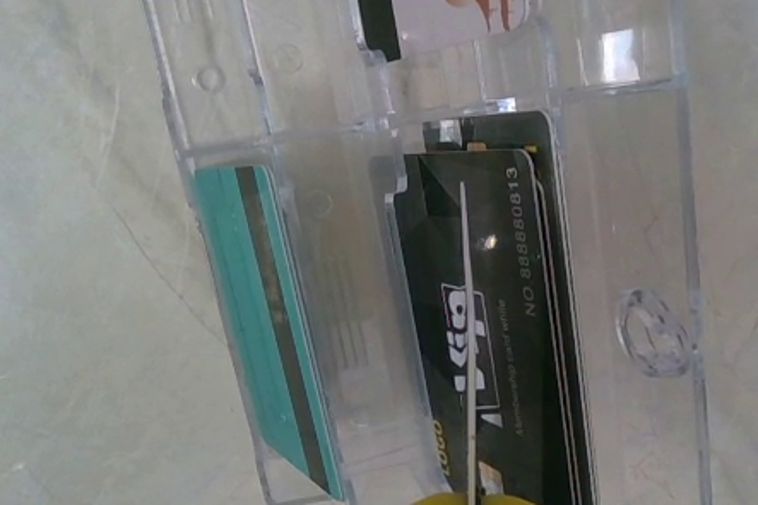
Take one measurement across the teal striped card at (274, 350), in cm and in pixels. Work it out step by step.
Actual span ≈ 8.7 cm
Opposite edges: (229, 164), (305, 477)
Span in pixels = √((305 - 229)² + (477 - 164)²) = 322 px
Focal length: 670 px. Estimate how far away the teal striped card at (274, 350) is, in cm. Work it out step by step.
Distance = focal length · actual span / span in pixels = 670 · 8.7 / 322 = 18.1 cm
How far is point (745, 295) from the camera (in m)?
0.231
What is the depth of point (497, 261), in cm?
12.5
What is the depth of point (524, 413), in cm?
13.2
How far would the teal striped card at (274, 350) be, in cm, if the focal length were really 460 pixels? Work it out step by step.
Distance = focal length · actual span / span in pixels = 460 · 8.7 / 322 = 12.4 cm
